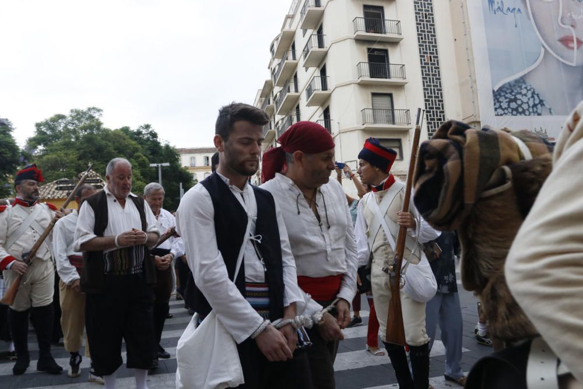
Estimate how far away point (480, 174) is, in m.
1.139
